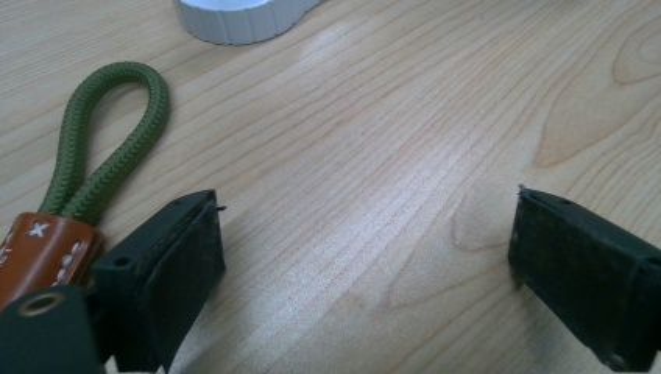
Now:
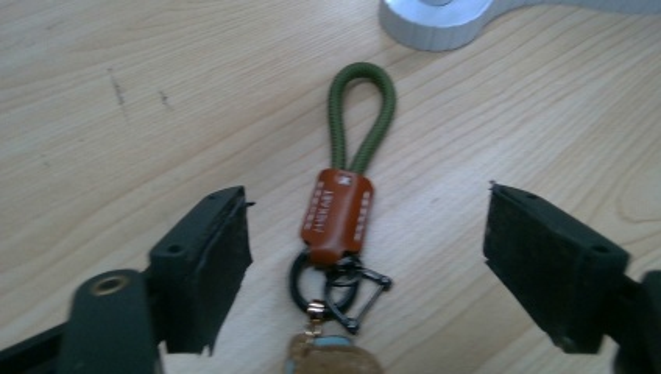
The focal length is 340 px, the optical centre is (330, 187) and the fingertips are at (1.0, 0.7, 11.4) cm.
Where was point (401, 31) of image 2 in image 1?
[190, 21]
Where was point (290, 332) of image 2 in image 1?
out of view
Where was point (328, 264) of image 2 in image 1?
out of view
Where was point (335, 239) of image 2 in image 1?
out of view
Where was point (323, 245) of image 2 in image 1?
out of view
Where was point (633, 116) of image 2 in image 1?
[477, 108]
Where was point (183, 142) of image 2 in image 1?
out of view
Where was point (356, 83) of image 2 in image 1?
[127, 90]
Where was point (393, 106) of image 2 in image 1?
[165, 118]
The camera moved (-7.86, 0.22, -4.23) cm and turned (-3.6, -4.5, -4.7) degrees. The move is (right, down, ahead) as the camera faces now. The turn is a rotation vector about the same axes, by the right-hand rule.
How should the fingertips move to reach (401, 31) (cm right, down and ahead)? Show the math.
Same point in image 1: (190, 21)
Lens distortion: small
Corrected for the turn = (190, 21) rotated by (3.6, 4.5, 4.7) degrees = (231, -11)
Shift in x = 231 − 401 = -170 px
Pixels from centre = 231 − 330 = -99 px
Depth = (focal length × move right − pixels from centre × move ahead) / shift = (340 × (-7.86) − (-99) × (-4.23)) / (-170) = (-2672.4 − 418.77) / (-170) = -3091.17 / (-170) = 18.2 cm
Right of the camera = (x − centre x) × depth / focal length = (401 − 330) × 18.2 / 340 = 3.8 cm
Down from the camera = (y − centre y) × depth / focal length = (31 − 187) × 18.2 / 340 = -8.4 cm
From the fingertips = (right, down, depth) − fingertips = (3.8, -8.4, 18.2) − (1.0, 0.7, 11.4) = (2.8, -9.1, 6.8) cm
Would the fingertips close on that exact spot? no
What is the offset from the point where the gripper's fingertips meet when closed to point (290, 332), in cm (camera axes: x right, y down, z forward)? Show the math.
Same point in image 1: out of view, so can't triangulate
Estimated depth ≈ 12.9 cm
Right of the camera = (x − centre x) × depth / focal length = (290 − 330) × 12.9 / 340 = -1.5 cm
Down from the camera = (y − centre y) × depth / focal length = (332 − 187) × 12.9 / 340 = 5.5 cm
From the fingertips = (right, down, depth) − fingertips = (-1.5, 5.5, 12.9) − (1.0, 0.7, 11.4) = (-2.5, 4.8, 1.5) cm
Would the fingertips close on that exact spot? no
